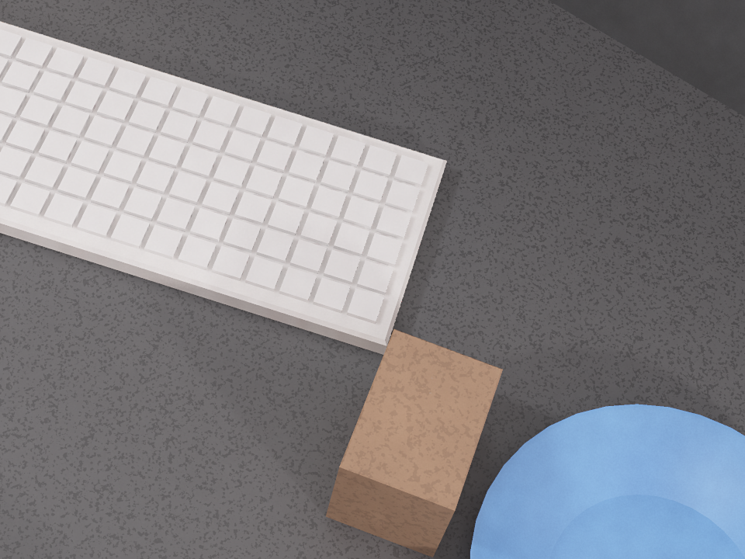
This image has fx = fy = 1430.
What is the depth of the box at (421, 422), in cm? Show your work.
Physical span ≈ 10.0 cm
Edges: (379, 537), (449, 349)
Span in the image = sqrt((449 - 379)^2 + (537 - 349)^2) = 201 px
Depth = focal length * physical span / span in the image = 1430 * 10.0 / 201 = 71.1 cm
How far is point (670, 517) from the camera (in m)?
0.736
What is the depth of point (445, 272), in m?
0.801
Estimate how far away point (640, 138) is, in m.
0.870
